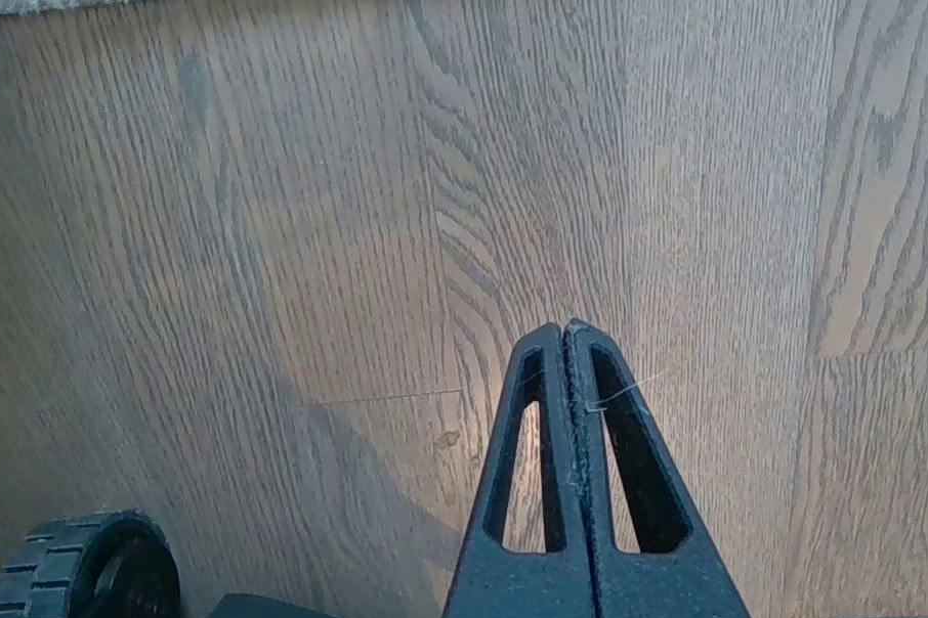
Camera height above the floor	0.436 m
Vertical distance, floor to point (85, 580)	0.092 m
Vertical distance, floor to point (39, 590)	0.108 m
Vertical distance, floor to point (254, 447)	0.000 m
